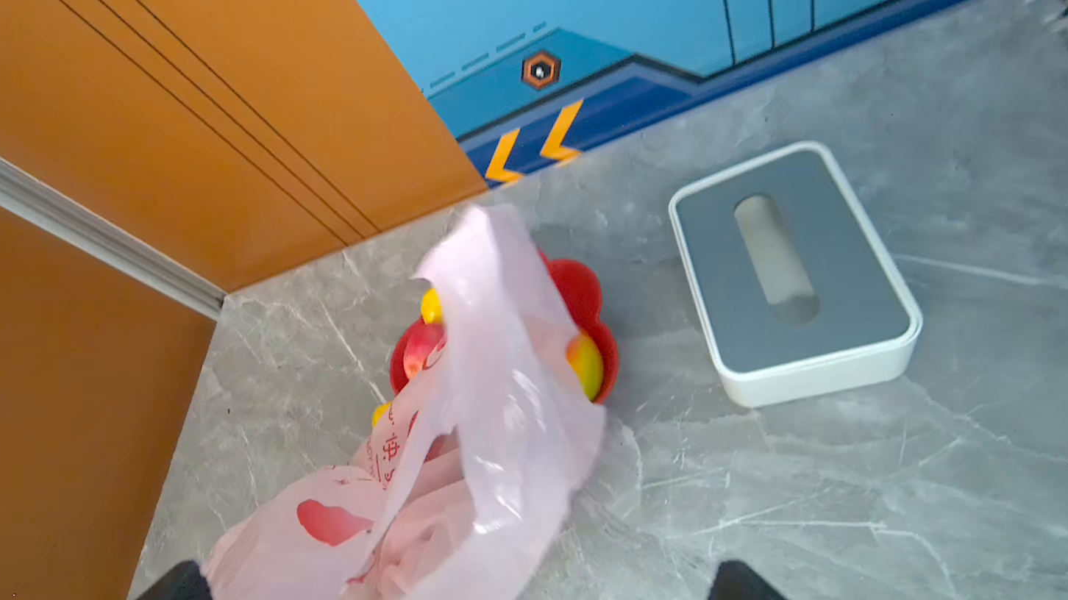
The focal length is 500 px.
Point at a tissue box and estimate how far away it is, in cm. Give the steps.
Pixel: (785, 274)
Endpoints: (756, 158), (835, 390)
Size in the image = sqrt((835 - 756)^2 + (390 - 158)^2) = 245 px
True size: about 18.7 cm
Distance from the camera = focal length * true size / size in the image = 500 * 18.7 / 245 = 38.2 cm
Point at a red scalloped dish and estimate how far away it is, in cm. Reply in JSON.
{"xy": [579, 285], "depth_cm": 48.1}
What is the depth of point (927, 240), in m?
0.384
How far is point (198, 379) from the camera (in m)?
0.866
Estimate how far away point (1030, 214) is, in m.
0.358
